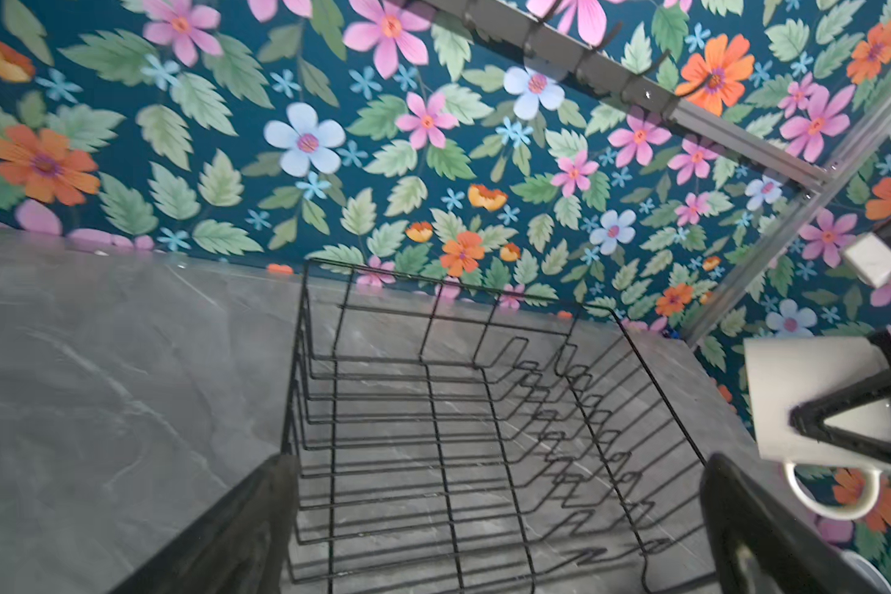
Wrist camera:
Lateral offset, tool tip to the dish rack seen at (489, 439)? Round it.

Left by 1 cm.

Can you tell me the distance from the gripper's fingers to the white mug? Round it.

28 cm.

Along the approach direction, how far must the gripper still advance to reach the dish rack? Round it.

29 cm.

